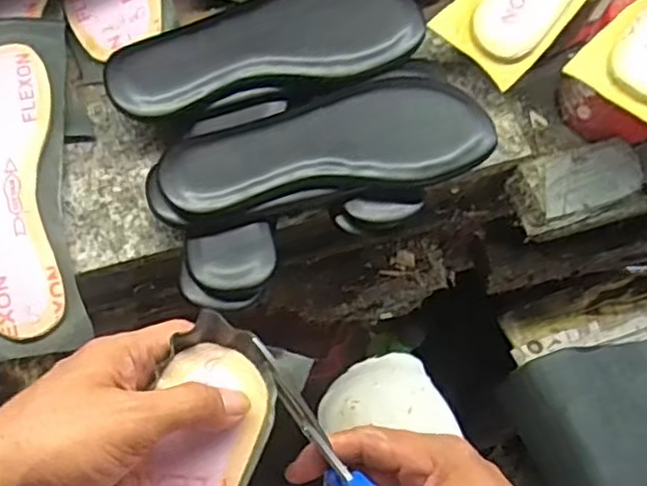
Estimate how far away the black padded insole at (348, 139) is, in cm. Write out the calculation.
Edges: (156, 169), (493, 122)
Real span ≈ 25.9 cm
Apparent span = √((493 - 156)² + (169 - 122)²) = 340 px
Focal length ≈ 670 px
Distance = focal length × real span / apparent span = 670 × 25.9 / 340 = 51.0 cm
